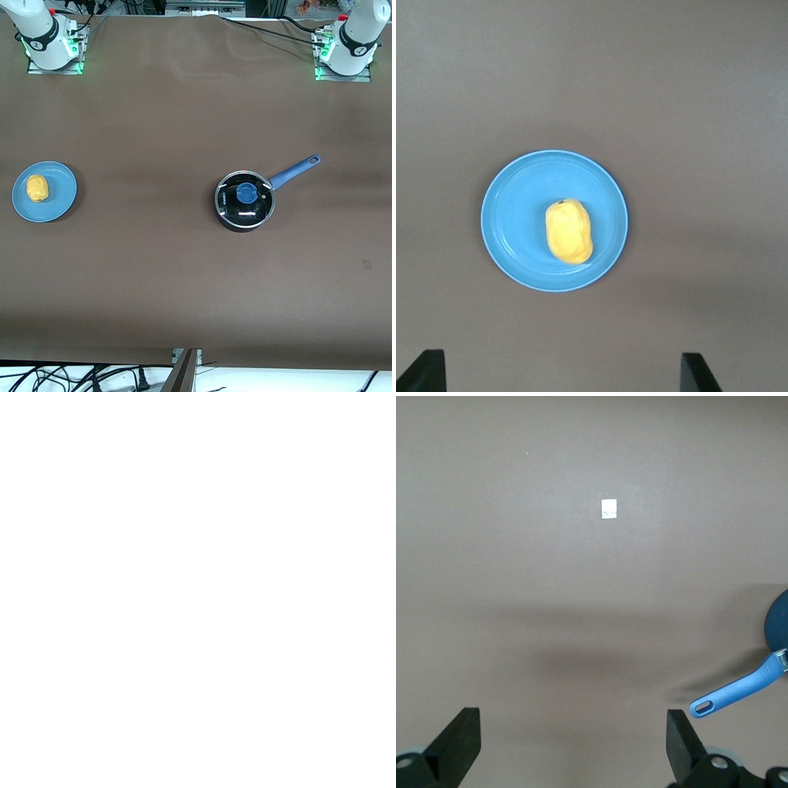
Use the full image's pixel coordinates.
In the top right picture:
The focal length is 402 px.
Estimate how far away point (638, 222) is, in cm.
56.7
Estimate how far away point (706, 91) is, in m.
0.528
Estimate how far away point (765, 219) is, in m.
0.566
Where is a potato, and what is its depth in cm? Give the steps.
Location: (568, 231)
Edges: (565, 200), (572, 264)
Size in the image = √((572 − 565)² + (264 − 200)²) = 64 px
True size ≈ 8.6 cm
Depth = focal length × true size / size in the image = 402 × 8.6 / 64 = 54.0 cm
